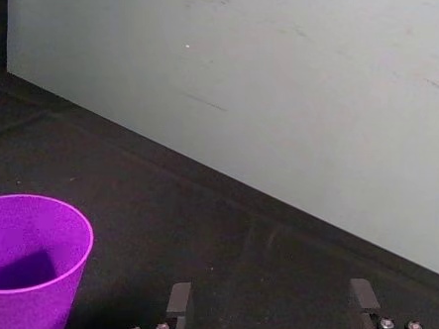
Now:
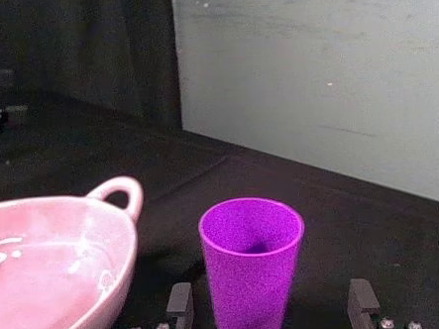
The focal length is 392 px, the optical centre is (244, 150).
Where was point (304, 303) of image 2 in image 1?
[96, 317]
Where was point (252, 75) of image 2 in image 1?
[101, 15]
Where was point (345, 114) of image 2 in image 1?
[197, 81]
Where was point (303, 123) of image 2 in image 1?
[152, 81]
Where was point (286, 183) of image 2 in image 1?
[111, 157]
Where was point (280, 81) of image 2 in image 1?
[134, 30]
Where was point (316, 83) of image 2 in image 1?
[173, 41]
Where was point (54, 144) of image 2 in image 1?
out of view
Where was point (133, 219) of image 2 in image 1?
out of view
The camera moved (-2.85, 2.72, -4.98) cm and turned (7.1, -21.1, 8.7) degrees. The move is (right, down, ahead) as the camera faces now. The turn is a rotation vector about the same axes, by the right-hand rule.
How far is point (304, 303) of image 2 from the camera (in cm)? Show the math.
In image 1: (96, 317)
Lens distortion: small
Without the rotation = (96, 317) rotated by (-7.1, 21.1, -8.7) degrees = (272, 377)
Disparity in y = 377 − 303 = 74 px
Pixels from centre = 377 − 150 = 227 px
Depth = (focal length × move down − pixels from centre × move ahead) / disparity = (392 × 2.72 − 227 × (-4.98)) / 74 = (1066.24 − (-1130.46)) / 74 = 2196.7 / 74 = 29.7 cm
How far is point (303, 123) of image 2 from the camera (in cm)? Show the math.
In image 1: (152, 81)
Lens distortion: small
Without the rotation = (152, 81) rotated by (-7.1, 21.1, -8.7) degrees = (293, 135)
Disparity in y = 135 − 123 = 12 px
Pixels from centre = 135 − 150 = -15 px
Depth = (focal length × move down − pixels from centre × move ahead) / disparity = (392 × 2.72 − (-15) × (-4.98)) / 12 = (1066.24 − 74.7) / 12 = 991.54 / 12 = 82.6 cm
